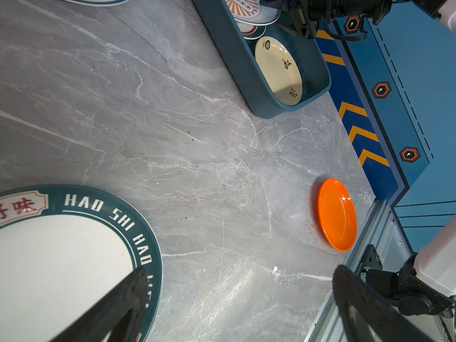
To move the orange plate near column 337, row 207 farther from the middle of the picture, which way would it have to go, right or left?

Right

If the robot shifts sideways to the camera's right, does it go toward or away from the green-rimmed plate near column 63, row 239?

Away from

